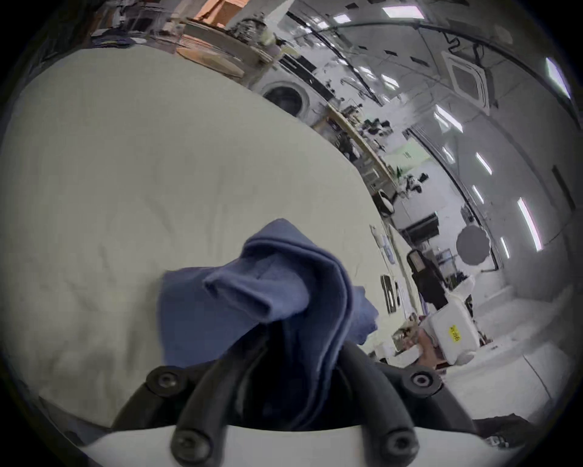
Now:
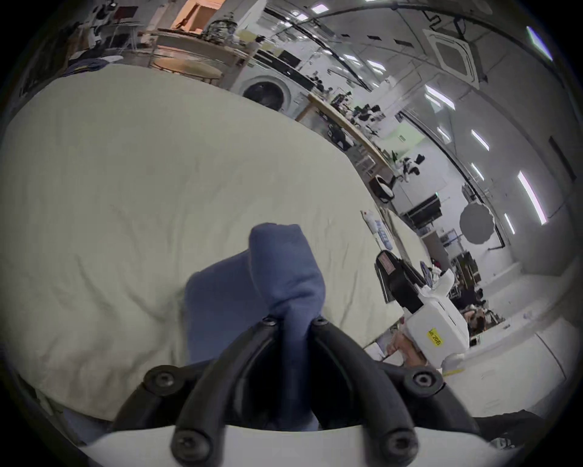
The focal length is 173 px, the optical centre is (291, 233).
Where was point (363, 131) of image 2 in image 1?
[370, 145]
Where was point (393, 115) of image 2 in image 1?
[401, 131]
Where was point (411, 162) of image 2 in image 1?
[415, 179]
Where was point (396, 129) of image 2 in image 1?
[403, 146]
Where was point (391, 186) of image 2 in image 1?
[392, 201]
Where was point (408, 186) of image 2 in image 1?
[409, 203]
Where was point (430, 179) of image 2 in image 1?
[431, 198]
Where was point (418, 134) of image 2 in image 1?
[423, 152]
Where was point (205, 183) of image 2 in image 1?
[241, 185]
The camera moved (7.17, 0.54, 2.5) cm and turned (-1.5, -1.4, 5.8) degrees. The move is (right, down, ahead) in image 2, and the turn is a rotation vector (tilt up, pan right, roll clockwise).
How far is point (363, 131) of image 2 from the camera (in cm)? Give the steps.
Match in image 1: (370, 145)
Lens distortion: too large to triangulate
Estimated depth ≈ 372.2 cm
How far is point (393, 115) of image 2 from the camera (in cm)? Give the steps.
Match in image 1: (401, 131)
Lens distortion: too large to triangulate
Estimated depth ≈ 497.6 cm
